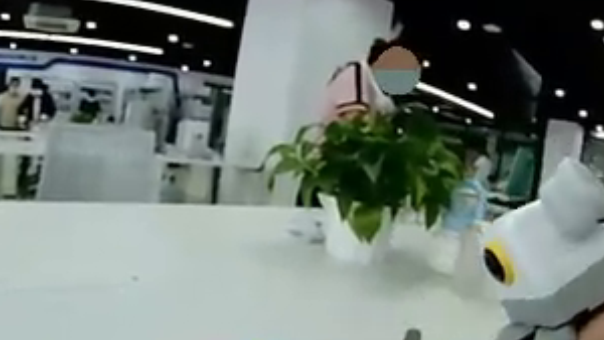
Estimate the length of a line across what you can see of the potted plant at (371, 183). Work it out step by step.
True span ≈ 22.7 cm
Opposite edges: (338, 121), (393, 224)
Span in the image = √((393 − 338)² + (224 − 121)²) = 117 px
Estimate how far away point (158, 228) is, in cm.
90.3
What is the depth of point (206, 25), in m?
4.752
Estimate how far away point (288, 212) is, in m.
1.320
